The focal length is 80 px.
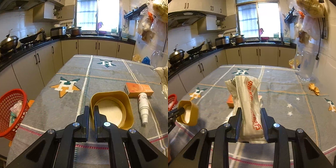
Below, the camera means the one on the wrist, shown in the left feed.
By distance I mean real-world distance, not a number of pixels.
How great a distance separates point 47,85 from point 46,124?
0.145 m

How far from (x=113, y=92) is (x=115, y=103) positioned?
0.076 ft

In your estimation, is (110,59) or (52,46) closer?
(110,59)

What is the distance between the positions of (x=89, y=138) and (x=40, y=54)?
3.752 ft

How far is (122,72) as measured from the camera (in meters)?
0.355

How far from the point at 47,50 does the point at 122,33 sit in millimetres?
1596

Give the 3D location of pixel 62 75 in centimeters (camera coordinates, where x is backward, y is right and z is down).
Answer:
(-32.2, -8.5, -3.3)

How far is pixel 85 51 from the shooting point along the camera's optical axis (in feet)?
4.883

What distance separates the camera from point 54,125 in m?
0.155

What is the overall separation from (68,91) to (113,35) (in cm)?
196.1

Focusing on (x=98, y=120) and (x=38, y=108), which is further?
(x=38, y=108)

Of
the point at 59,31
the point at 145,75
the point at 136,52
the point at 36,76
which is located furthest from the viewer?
the point at 59,31

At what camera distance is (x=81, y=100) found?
8.53 inches

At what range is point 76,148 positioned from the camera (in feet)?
0.383

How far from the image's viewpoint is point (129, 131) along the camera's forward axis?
5.8 centimetres

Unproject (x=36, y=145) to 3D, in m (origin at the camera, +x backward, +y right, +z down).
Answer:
(-0.045, -0.042, 0.050)

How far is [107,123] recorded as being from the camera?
7.6cm

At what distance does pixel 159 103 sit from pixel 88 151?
0.273m

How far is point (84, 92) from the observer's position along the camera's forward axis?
0.244 metres

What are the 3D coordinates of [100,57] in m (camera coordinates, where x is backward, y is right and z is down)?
(-0.500, 0.106, -0.167)

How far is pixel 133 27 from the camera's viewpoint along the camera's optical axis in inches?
43.61

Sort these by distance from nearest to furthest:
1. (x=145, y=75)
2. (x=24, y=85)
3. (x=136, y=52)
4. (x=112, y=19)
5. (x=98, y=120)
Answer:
1. (x=98, y=120)
2. (x=145, y=75)
3. (x=24, y=85)
4. (x=136, y=52)
5. (x=112, y=19)

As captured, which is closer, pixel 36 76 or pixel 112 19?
pixel 36 76
